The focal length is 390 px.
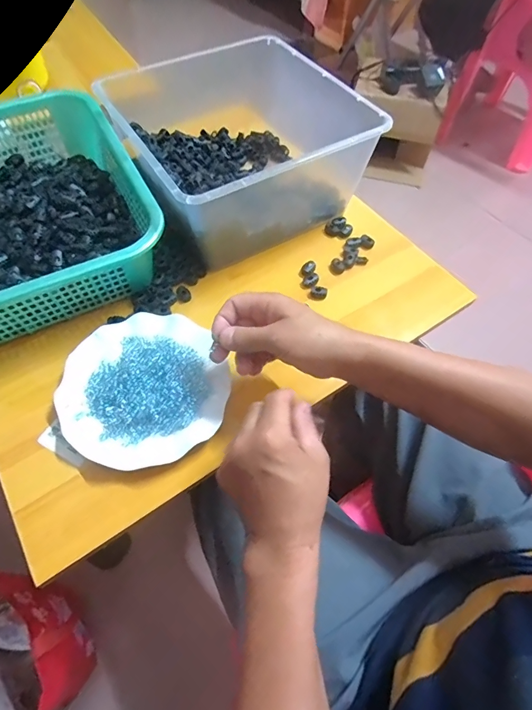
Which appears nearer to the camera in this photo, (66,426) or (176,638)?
(66,426)

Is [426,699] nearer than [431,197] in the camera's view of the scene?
Yes

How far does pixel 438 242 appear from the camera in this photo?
5.000 feet

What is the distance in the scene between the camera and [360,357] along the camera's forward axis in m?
0.353

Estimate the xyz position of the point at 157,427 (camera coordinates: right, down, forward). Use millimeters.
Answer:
(-115, 76, 416)

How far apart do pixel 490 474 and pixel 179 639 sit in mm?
805

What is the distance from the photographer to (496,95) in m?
1.612

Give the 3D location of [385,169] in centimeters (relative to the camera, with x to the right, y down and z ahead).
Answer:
(44.3, -68.9, 146.5)

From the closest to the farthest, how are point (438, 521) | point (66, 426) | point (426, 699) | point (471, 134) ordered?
point (426, 699), point (66, 426), point (438, 521), point (471, 134)

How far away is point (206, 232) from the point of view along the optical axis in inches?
18.53

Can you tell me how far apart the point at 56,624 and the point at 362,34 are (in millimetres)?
2231

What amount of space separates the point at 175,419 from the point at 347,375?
0.608 feet

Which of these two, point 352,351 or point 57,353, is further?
point 57,353

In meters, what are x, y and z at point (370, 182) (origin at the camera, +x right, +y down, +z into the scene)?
(0.397, -0.656, 1.497)

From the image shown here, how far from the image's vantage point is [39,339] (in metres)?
0.495

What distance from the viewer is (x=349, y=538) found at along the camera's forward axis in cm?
46.9

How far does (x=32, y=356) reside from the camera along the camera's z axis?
48.4cm

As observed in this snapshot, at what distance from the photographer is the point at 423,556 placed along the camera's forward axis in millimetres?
452

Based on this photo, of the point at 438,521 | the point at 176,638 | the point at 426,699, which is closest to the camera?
the point at 426,699

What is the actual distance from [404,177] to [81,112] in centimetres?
120.6

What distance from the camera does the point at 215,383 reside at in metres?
0.433

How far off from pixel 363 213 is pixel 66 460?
0.527m

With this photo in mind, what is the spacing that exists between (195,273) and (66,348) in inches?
7.47
